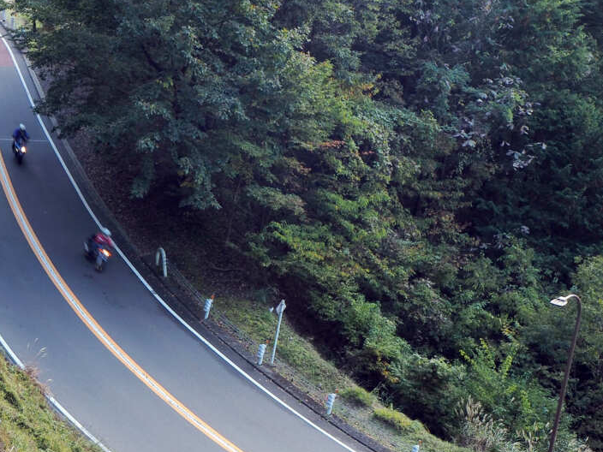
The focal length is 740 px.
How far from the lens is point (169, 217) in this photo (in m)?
27.0

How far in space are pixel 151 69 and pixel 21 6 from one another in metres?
5.55

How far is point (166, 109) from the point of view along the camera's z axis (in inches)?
902

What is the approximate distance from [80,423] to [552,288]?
66.6 feet

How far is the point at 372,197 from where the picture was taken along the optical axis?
26922mm

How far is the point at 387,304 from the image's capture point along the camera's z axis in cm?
2772

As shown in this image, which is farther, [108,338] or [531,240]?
[531,240]

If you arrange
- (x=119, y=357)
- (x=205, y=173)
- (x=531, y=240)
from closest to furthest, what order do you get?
(x=119, y=357) → (x=205, y=173) → (x=531, y=240)

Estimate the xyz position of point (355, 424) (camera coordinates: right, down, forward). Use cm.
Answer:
(140, 514, 1926)

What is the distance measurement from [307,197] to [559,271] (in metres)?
11.6

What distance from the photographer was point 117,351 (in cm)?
1960

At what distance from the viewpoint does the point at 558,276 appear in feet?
102

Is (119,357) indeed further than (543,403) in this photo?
No

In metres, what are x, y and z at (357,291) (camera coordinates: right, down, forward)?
(1.93, 2.30, 26.25)

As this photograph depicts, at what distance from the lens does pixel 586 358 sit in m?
24.9

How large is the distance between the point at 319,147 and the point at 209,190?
5.12 m

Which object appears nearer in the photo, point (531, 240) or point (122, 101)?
point (122, 101)

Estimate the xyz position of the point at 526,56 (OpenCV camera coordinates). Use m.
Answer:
(9.65, -7.28, 34.26)

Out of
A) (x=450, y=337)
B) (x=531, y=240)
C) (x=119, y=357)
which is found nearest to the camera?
(x=119, y=357)

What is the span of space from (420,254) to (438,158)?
6000mm

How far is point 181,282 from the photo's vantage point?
23.7 meters

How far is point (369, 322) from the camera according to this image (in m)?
24.7

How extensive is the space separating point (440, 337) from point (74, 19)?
678 inches
